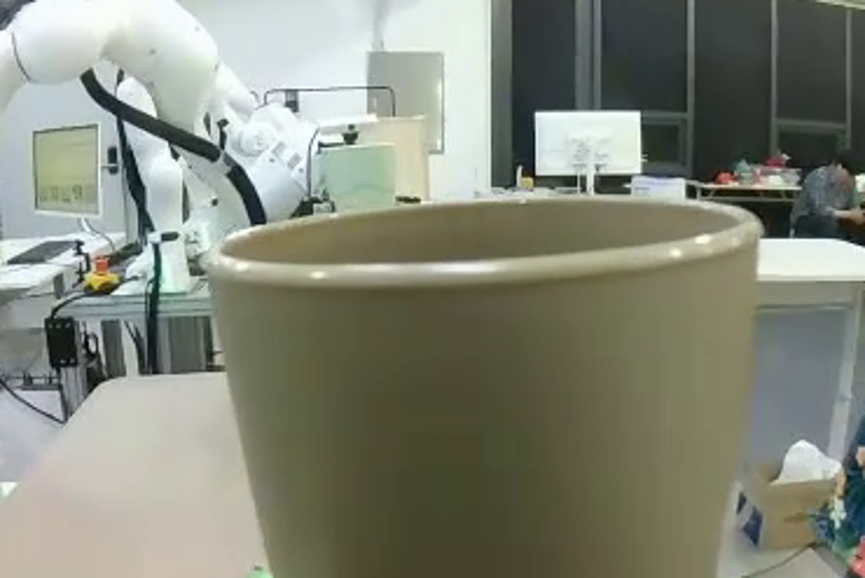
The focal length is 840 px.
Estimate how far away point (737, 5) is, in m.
6.145
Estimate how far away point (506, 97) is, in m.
6.109
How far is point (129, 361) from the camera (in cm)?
267.8
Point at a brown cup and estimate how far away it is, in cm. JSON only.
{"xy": [492, 506], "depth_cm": 8.6}
